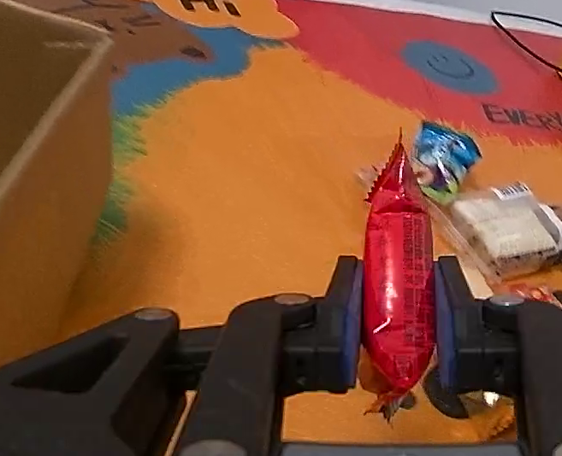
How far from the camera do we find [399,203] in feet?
0.501

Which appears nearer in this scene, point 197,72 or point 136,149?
point 136,149

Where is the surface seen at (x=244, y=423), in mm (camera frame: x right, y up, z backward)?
(-5, -23, -74)

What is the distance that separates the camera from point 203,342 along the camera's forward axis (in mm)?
104

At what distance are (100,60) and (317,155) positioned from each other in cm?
19.6

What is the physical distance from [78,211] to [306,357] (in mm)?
162

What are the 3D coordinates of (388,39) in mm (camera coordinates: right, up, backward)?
(97, 172, -560)

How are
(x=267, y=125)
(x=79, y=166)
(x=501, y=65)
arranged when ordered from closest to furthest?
(x=79, y=166), (x=267, y=125), (x=501, y=65)

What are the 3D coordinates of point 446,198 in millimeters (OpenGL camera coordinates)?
(98, 17, -372)

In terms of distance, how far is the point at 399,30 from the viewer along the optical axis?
23.10 inches

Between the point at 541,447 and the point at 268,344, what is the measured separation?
0.143 ft

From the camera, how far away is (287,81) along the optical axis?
0.458 meters

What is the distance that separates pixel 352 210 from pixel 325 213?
0.059 feet

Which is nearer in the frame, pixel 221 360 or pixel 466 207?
pixel 221 360

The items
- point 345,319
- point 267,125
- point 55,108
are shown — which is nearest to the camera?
point 345,319

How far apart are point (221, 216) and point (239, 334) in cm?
24.1

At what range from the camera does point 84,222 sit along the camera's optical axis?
0.252 metres

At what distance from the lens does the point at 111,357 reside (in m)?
0.095

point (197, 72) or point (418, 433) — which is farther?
point (197, 72)

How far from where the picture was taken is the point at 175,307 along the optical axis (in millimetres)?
285

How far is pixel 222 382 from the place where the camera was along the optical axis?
8.3 centimetres

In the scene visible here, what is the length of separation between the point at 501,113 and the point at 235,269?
31.1 centimetres

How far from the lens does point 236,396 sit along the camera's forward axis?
0.080 meters
